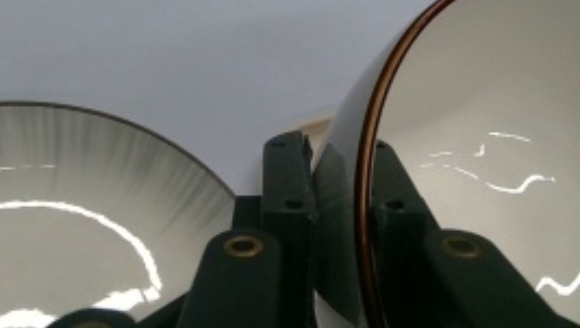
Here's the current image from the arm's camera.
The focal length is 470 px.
Query: What's the as-the-crow-flies distance from the spot at (48, 300) to the spot at (57, 281)? Report lengths in metres.
Result: ~0.007 meters
Query: Give the depth of the spot at (48, 300) relative to the camera. Report lengths in metres.
Result: ~0.166 meters
Query: What is the distance between the camera and the spot at (57, 281)? Report lengths in metres.
Result: ~0.169 meters
